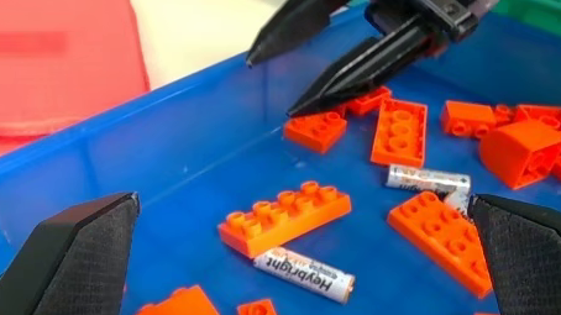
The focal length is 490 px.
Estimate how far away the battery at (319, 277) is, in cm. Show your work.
Real size ≈ 4.4 cm
Edges: (262, 254), (351, 291)
Size in pixels = √((351 − 262)² + (291 − 254)²) = 96 px
Distance = focal length × real size / size in pixels = 490 × 4.4 / 96 = 22.5 cm
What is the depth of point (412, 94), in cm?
35.8
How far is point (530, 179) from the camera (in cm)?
28.8
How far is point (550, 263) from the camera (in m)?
0.074
